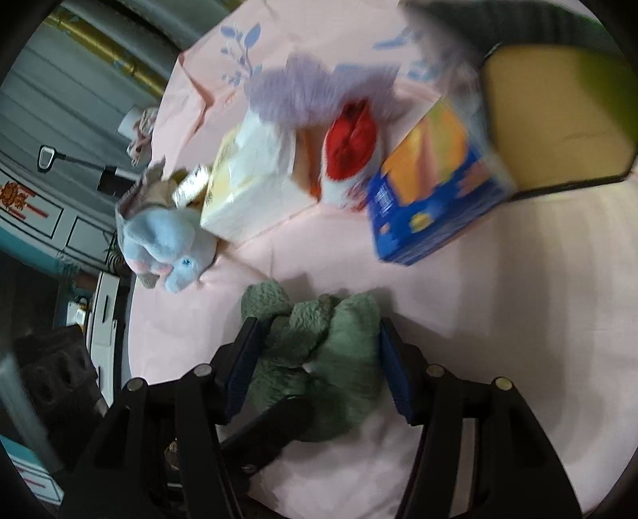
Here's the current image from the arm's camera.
**Question:** Is the separation between point (406,218) and the camera under 6 cm?
1. Yes
2. No
**Answer:** 2

**Question:** how about point (387,216), is it farther than 20 cm from the camera
1. Yes
2. No
**Answer:** 2

**Question:** I'd like to know the distance between point (129,215) and point (239,248).
1. 12 cm
2. 24 cm
**Answer:** 1

**Question:** Depth to point (224,271), please.
1. 13 cm
2. 35 cm
3. 21 cm
4. 8 cm
**Answer:** 3

